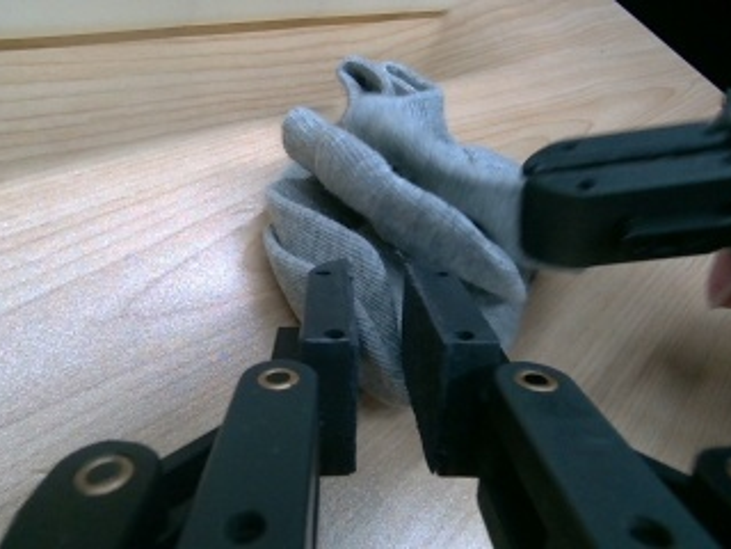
* **distance camera to the point at (517, 191):** 107 millimeters
* **nearer to lens (the sock at pixel (382, 193) / the point at (170, 72)):** the sock at pixel (382, 193)
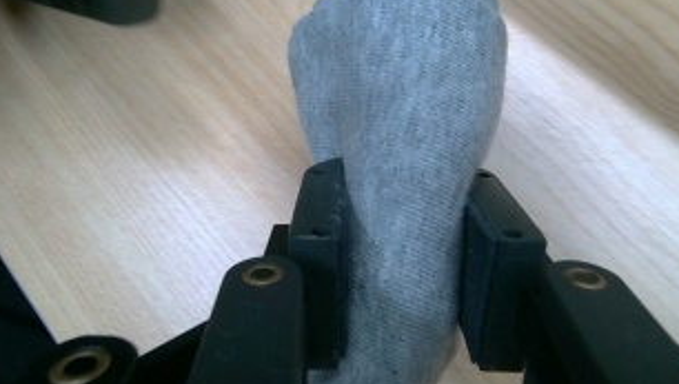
* **distance camera to the point at (409, 283):** 79 millimeters
* **nearer to lens (the point at (176, 136) / the folded grey sock at pixel (398, 129)):** the folded grey sock at pixel (398, 129)
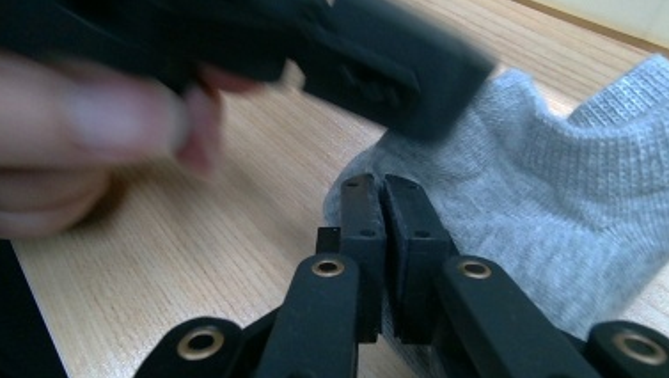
* **distance camera to the point at (607, 4):** 146 millimeters
* **nearer to lens (the point at (36, 224) / the point at (295, 158)):** the point at (36, 224)
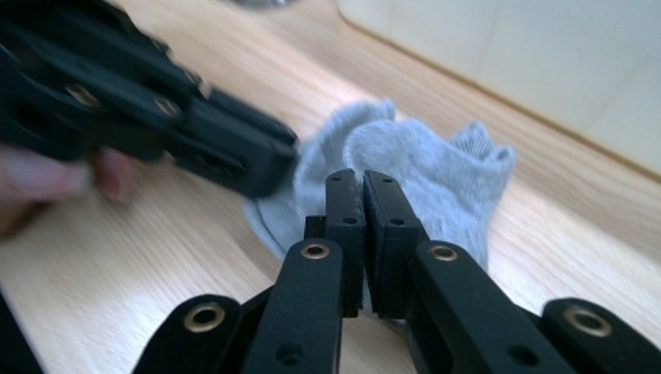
* **distance camera to the point at (170, 232):** 144 millimeters
* **nearer to lens (the point at (293, 165) / the point at (611, 134)):** the point at (293, 165)
